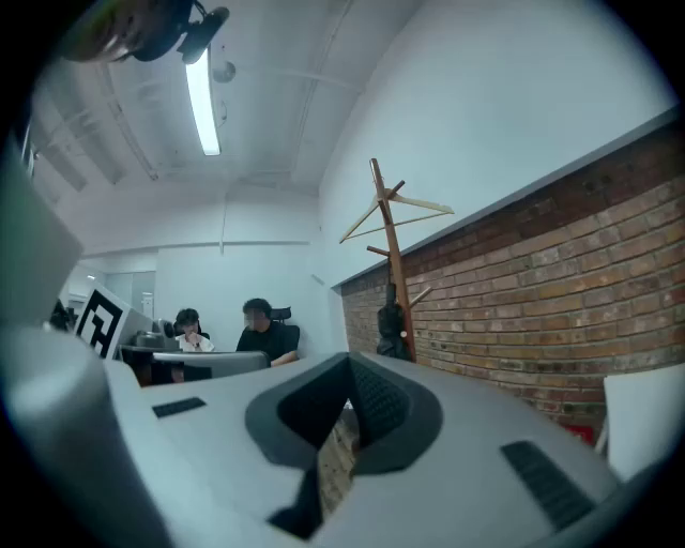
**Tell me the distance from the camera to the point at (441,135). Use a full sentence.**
Relative to the camera, the point at (441,135) sits at a depth of 0.55 m.

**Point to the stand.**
(391,256)

